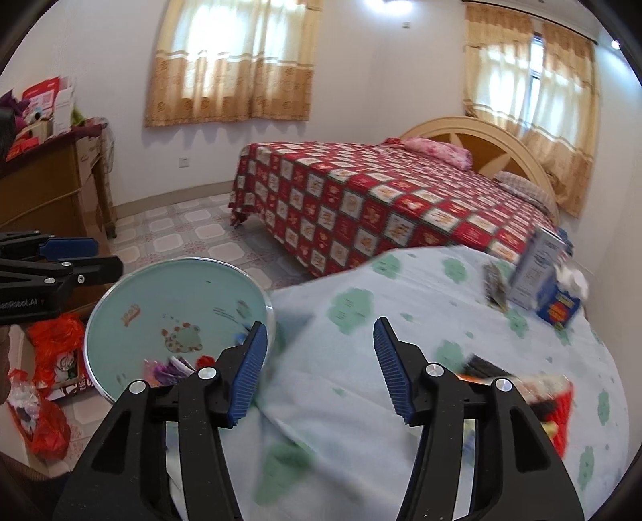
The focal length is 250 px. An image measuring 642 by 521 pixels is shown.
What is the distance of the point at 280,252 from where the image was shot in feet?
4.679

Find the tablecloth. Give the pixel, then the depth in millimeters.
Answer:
(341,401), 164 millimeters

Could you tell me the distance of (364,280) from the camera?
0.299 metres

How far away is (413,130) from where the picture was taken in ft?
7.618

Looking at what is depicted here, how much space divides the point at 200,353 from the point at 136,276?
0.189m

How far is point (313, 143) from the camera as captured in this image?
1411mm

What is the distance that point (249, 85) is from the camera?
1629 mm

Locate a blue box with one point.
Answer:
[560,311]

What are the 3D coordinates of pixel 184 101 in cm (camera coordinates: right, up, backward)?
(-101.3, 123.7, -138.9)

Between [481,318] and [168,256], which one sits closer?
[481,318]

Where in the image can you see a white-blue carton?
[536, 273]

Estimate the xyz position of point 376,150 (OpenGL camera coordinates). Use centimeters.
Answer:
(42.5, 80.5, -161.5)

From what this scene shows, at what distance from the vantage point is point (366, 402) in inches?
6.54

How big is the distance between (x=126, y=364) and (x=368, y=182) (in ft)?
2.528

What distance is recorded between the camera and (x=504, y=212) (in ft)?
2.802

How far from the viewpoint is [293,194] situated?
1.023 meters

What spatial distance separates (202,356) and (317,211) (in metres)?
0.693

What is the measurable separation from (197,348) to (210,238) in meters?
1.218
